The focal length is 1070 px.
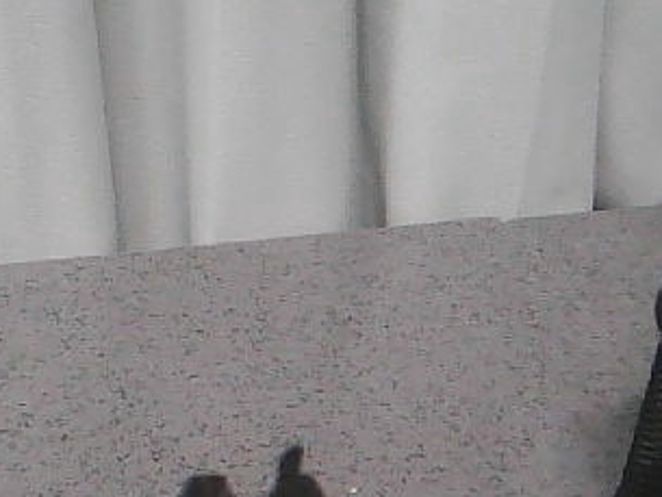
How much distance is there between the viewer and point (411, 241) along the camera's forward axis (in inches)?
23.41

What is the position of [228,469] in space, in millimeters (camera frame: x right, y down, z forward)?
(-41, 88, 425)

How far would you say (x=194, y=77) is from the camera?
1.746ft

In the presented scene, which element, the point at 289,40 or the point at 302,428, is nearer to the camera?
the point at 302,428

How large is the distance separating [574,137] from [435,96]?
0.094 meters

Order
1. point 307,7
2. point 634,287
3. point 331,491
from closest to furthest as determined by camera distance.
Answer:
point 331,491 → point 307,7 → point 634,287

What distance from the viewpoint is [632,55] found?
2.107 feet

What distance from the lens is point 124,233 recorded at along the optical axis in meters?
0.575

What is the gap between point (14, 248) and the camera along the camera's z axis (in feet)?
1.760

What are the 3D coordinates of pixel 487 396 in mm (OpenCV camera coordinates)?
(69, 65, 480)

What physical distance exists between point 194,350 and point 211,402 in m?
0.038

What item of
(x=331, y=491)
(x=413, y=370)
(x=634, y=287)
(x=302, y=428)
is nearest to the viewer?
(x=331, y=491)

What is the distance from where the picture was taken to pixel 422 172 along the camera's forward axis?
0.600m

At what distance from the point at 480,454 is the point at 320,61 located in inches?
8.71

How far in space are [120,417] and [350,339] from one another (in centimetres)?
12.0

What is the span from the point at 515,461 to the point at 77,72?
0.868 feet

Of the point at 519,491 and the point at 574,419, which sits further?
the point at 574,419

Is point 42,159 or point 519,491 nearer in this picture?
point 519,491

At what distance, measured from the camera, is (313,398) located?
469mm

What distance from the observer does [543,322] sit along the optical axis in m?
0.536

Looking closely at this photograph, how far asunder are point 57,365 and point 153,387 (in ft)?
0.150

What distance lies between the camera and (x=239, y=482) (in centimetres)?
41.9

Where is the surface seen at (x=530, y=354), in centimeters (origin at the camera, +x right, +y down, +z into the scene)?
(9.3, 5.0, 51.1)
